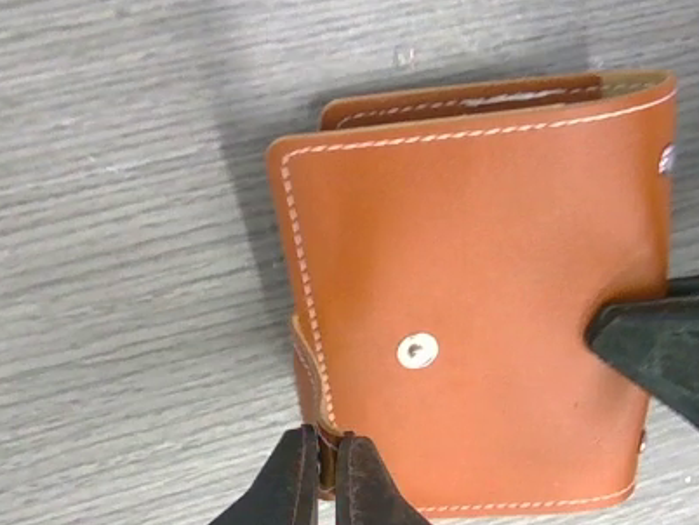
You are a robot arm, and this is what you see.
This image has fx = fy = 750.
<question>How broad is the card holder (centimeters)?</question>
<answer>8.2 centimeters</answer>
<question>From where this photo was taken, how far away is the card holder (centimeters)?</question>
<answer>16.1 centimeters</answer>
